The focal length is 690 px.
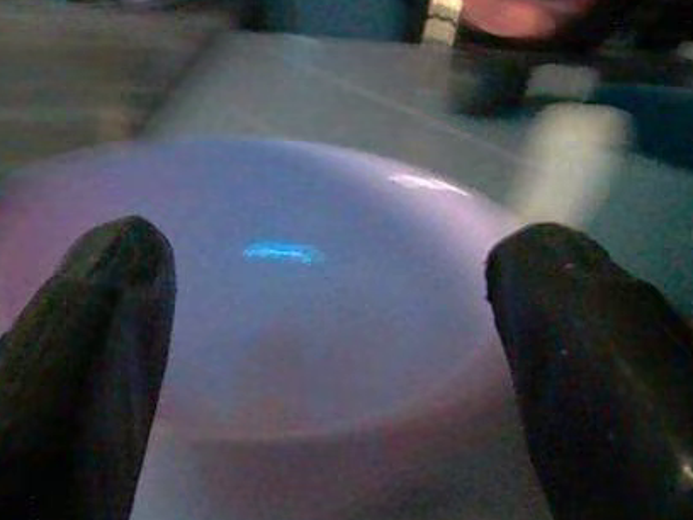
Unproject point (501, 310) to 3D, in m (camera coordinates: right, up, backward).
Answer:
(0.022, -0.007, -0.101)

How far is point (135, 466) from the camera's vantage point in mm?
83

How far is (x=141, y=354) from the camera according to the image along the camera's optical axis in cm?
8.1

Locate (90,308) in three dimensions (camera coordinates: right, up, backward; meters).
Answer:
(-0.027, -0.005, -0.071)

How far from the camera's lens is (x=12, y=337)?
0.224 ft

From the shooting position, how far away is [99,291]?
2.90 inches

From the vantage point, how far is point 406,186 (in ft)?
0.807

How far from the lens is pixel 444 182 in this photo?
0.250 m

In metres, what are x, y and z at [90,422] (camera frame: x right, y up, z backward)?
(-0.025, -0.016, -0.065)

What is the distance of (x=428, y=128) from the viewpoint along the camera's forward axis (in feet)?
1.519

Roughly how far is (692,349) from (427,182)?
0.180 metres

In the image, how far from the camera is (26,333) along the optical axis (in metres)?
0.067

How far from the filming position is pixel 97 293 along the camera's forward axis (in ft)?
0.241

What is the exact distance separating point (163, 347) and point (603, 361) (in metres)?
0.056

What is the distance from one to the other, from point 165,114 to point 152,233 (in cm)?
35.6

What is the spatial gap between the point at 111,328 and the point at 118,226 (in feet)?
0.091
